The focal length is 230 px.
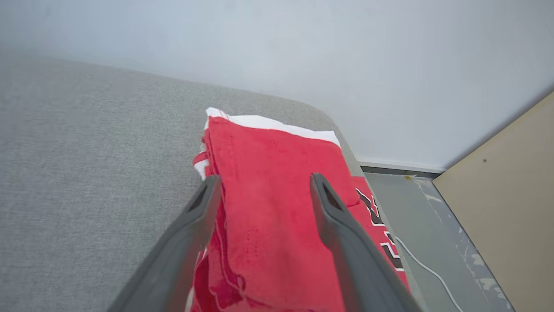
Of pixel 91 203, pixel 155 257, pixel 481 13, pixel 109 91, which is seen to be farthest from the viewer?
pixel 481 13

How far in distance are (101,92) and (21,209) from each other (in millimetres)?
156

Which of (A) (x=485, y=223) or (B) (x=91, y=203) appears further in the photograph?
(A) (x=485, y=223)

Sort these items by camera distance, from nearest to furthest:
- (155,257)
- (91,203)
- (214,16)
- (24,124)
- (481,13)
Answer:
(155,257) → (91,203) → (24,124) → (214,16) → (481,13)

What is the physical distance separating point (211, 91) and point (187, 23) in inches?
6.68

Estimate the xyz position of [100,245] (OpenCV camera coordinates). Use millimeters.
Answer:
(-128, 65, 151)

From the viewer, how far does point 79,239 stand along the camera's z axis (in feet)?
0.486

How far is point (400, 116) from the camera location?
2.177ft

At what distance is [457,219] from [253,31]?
0.998m

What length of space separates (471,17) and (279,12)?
16.38 inches

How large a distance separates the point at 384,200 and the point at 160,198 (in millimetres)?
802

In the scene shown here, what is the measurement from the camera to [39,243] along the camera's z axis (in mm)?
138

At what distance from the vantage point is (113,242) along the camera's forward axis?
6.08 inches

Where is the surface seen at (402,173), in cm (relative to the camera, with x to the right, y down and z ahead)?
(50.4, 7.2, 90.4)

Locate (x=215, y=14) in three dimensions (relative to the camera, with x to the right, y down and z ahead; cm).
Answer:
(-11.0, -25.1, 41.2)

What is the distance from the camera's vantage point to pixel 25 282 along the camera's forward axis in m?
0.122

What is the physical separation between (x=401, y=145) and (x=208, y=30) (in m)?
0.665

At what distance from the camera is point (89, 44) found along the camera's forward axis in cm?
40.2

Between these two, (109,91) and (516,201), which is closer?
(109,91)

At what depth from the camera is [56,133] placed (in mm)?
195

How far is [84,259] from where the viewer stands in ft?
0.466

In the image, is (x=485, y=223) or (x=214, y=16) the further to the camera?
(x=485, y=223)

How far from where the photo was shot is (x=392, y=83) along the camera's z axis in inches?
22.75
